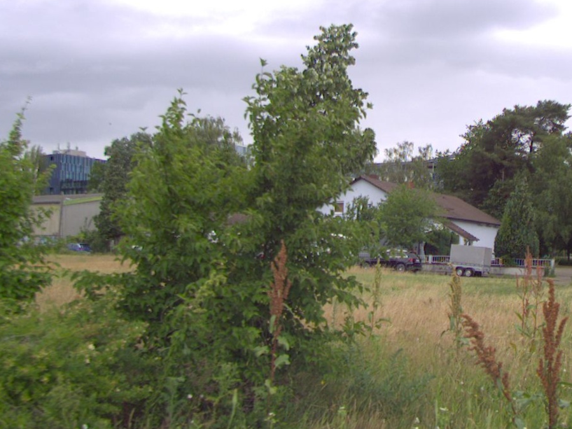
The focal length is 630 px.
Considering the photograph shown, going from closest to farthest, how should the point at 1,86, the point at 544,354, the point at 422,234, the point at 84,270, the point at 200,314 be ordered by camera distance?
the point at 200,314 < the point at 84,270 < the point at 544,354 < the point at 1,86 < the point at 422,234

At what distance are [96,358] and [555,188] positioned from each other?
66.3 m

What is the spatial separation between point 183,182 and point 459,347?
11.3ft

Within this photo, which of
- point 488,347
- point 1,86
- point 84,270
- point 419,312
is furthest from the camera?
point 419,312

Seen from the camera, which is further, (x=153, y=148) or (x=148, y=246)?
(x=148, y=246)

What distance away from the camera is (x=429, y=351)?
6.29 meters

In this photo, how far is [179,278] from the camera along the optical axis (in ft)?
17.1

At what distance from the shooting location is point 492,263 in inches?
1710

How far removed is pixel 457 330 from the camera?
740 centimetres

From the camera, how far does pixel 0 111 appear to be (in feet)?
23.4

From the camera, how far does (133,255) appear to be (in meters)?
5.02

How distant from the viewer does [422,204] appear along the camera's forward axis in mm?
49932

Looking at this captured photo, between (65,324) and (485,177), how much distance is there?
78121 millimetres

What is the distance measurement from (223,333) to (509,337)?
4.85m

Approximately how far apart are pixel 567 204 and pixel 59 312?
222 ft

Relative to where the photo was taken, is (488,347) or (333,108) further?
(488,347)

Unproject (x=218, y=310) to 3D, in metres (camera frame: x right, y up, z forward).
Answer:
(-0.47, -0.66, 4.50)

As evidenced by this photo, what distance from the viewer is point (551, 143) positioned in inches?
2728

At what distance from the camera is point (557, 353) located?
6343mm

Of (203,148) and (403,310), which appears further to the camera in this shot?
(403,310)

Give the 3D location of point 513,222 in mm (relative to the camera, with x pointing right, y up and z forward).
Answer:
(15836, -514, 42578)

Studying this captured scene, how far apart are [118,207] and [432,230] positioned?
47.4 metres

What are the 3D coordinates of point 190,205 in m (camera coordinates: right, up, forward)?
(-0.69, 0.06, 4.78)
